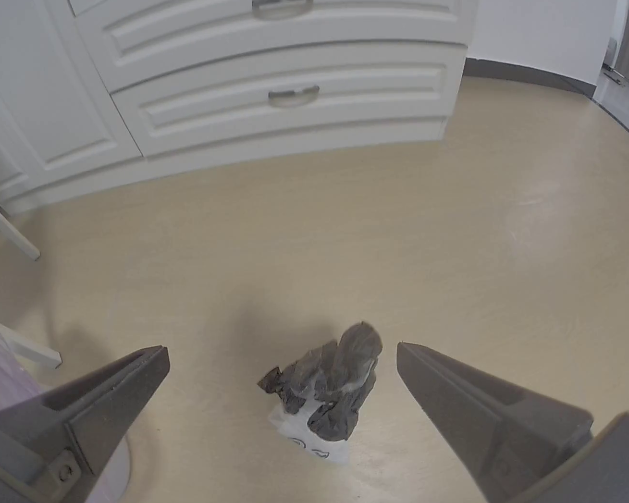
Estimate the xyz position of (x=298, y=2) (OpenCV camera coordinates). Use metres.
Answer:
(-0.012, -0.424, 0.305)

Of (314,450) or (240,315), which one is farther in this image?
(240,315)

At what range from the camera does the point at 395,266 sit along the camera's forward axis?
420 mm

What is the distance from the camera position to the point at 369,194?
51.6 cm

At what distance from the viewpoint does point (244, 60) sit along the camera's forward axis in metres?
0.381

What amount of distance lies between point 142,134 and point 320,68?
1.434 ft

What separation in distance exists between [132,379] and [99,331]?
46.3cm

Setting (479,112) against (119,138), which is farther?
(479,112)

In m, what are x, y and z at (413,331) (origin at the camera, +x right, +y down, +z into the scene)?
(0.148, 0.118, 0.358)

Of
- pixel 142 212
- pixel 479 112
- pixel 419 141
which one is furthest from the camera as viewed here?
pixel 479 112

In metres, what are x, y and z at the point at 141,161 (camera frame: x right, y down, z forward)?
(-0.457, -0.234, 0.538)

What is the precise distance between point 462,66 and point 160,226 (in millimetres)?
782

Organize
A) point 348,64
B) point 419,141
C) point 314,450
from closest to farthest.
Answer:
point 314,450 → point 348,64 → point 419,141

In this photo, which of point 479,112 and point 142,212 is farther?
point 479,112

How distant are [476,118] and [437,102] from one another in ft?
1.077

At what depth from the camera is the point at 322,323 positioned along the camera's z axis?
1.220 ft

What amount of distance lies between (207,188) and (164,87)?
0.832 ft

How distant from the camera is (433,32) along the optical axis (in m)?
0.372

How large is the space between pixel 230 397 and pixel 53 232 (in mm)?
720

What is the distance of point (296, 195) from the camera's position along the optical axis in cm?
52.4

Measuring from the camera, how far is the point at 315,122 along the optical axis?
1.737ft

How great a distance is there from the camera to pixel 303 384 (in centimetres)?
23.0

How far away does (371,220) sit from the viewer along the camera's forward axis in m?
0.477
